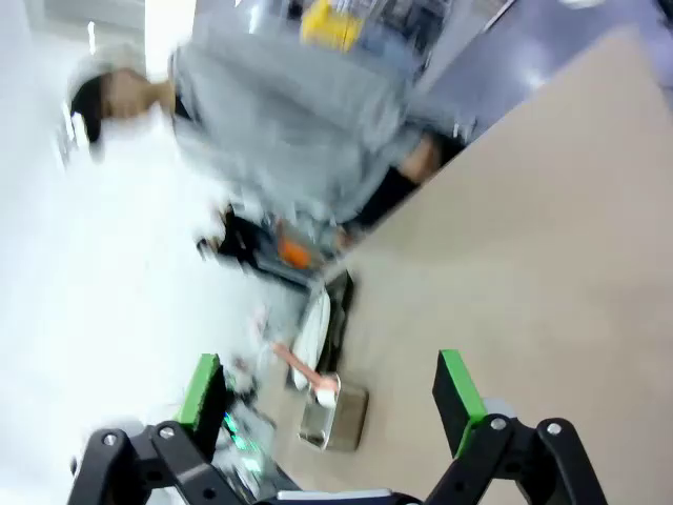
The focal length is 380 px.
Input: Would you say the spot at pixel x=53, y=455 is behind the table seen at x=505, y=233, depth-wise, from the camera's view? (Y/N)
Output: Y
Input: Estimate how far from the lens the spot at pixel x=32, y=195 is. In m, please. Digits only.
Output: 2.991
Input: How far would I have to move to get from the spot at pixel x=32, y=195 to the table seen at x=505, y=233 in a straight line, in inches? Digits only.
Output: 168.3
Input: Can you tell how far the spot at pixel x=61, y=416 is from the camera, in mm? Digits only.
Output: 2913
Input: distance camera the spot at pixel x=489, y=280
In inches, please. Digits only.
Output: 16.1
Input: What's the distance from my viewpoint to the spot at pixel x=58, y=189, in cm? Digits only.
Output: 316.5
